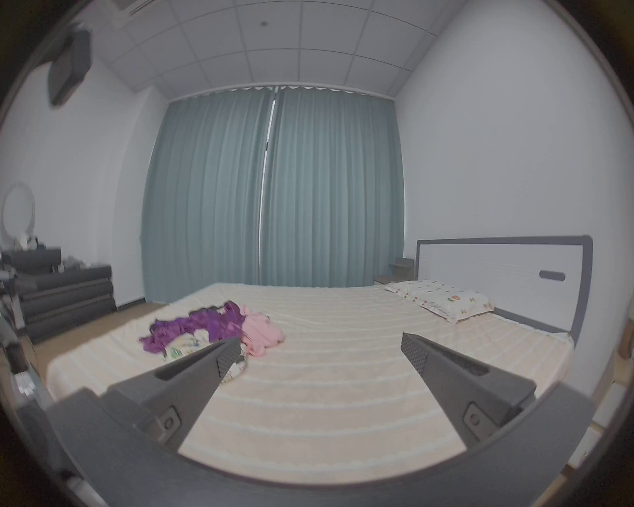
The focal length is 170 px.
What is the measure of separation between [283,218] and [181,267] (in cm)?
139.6

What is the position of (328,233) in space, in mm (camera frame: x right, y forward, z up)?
(126, 1807, 220)

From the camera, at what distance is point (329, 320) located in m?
0.80

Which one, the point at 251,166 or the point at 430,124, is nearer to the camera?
the point at 430,124

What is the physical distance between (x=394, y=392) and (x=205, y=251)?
2.04 meters

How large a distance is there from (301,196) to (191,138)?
5.587 feet

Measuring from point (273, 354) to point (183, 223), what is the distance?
6.475ft

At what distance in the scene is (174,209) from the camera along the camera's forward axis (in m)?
1.65

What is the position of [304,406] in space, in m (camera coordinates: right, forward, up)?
(-0.028, 0.305, -0.345)

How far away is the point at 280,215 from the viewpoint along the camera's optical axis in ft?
5.74

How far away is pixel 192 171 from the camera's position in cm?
164.2

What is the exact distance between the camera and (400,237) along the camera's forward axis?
74.63 inches

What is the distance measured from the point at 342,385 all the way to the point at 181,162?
2626 millimetres

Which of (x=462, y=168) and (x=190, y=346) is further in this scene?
(x=462, y=168)

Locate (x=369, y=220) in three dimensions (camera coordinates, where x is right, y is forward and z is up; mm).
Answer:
(592, 1849, 369)

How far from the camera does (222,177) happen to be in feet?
5.49

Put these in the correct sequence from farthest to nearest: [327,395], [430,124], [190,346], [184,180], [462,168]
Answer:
[184,180] → [430,124] → [462,168] → [190,346] → [327,395]

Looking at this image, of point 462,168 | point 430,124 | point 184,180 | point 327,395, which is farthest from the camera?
point 184,180

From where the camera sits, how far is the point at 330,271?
182.9 centimetres

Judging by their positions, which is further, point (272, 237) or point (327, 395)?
point (272, 237)

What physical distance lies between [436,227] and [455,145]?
0.72 m

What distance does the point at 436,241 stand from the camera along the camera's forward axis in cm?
131.8

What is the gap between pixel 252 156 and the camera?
1.68 meters
